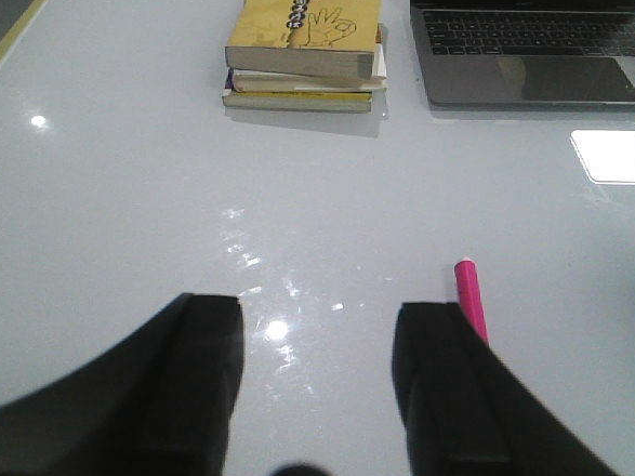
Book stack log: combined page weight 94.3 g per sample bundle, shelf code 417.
Could you estimate how far point (474, 437) is from the camera?
Answer: 77 millimetres
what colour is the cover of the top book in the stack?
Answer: Yellowish tan
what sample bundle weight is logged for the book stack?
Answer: The logged sample bundle weight is 94.3 g.
What's the z-distance of the pink marker at (472, 301) from the camera?
Answer: 379 millimetres
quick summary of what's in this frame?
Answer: A shiny pale tabletop with a stack of books and part of a laptop at the top, a white rectangle at the right edge, a pink marker-like stick, and two dark blurry gripper fingers in the foreground.
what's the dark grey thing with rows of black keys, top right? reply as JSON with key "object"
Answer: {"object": "laptop"}
